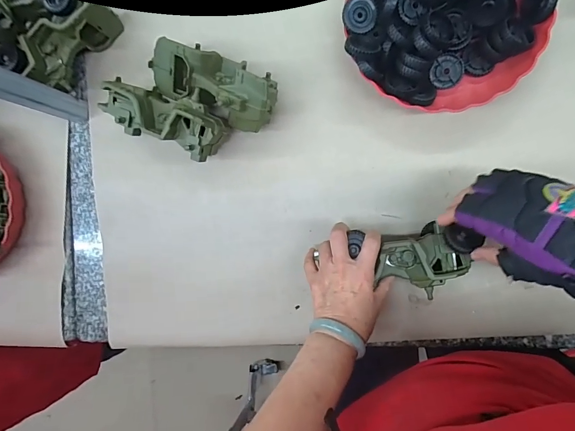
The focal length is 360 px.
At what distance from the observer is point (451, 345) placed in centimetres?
47.4

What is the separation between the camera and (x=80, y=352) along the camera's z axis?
836 mm

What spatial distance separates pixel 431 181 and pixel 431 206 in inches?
1.35

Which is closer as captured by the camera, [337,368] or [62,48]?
[337,368]

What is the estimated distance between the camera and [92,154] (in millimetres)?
595

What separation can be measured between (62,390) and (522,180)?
94.8 centimetres

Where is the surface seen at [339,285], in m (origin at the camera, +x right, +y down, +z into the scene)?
(0.061, 0.081, 0.409)

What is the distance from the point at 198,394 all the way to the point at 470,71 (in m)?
1.56

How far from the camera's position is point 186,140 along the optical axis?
0.49m

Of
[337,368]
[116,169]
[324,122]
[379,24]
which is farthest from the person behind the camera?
[116,169]

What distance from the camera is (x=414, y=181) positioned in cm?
48.0

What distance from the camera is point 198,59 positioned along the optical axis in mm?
485

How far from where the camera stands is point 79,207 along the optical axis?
0.60 meters

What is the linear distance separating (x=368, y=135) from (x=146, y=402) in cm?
143.2

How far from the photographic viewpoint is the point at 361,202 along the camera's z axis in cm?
50.4

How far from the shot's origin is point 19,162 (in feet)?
2.12

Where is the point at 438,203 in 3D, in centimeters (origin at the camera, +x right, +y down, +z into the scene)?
(20.8, -1.7, 47.9)

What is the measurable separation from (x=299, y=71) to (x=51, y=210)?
0.50 m

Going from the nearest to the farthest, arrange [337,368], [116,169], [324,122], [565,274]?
[565,274], [337,368], [324,122], [116,169]

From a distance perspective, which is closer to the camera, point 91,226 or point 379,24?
point 379,24

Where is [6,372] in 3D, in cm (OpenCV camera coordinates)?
(-53.5, 30.1, 72.1)

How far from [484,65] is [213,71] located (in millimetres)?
365

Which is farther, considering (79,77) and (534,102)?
(79,77)
